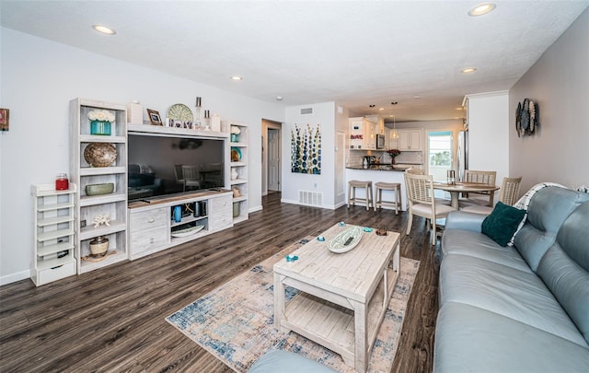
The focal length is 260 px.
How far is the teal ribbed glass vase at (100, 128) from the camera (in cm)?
297.9
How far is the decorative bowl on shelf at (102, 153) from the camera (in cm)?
302.5
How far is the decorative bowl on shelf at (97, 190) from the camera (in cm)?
302.0
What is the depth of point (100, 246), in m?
2.957
